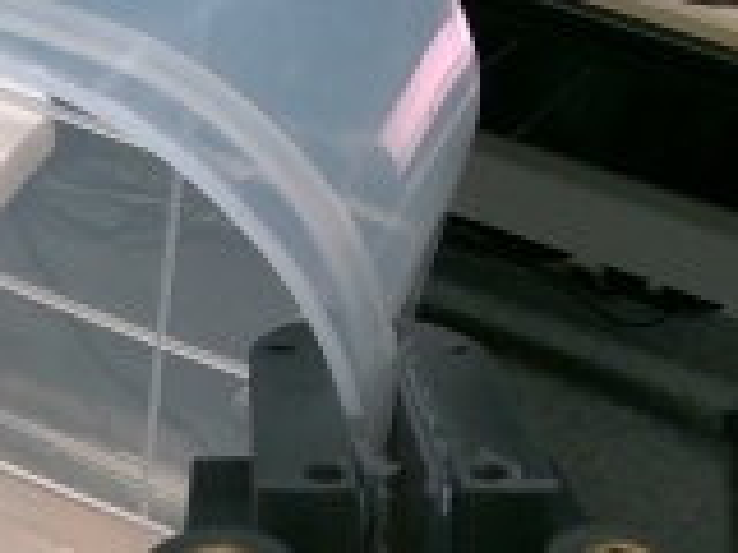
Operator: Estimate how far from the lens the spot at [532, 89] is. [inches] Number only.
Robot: 70.3
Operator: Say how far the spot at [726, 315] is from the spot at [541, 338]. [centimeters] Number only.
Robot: 45.7
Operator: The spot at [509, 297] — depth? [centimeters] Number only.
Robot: 194.4
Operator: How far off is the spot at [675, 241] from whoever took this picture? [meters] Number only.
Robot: 1.578
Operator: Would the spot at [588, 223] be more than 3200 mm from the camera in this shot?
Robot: no
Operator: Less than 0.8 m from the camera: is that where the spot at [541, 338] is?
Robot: no
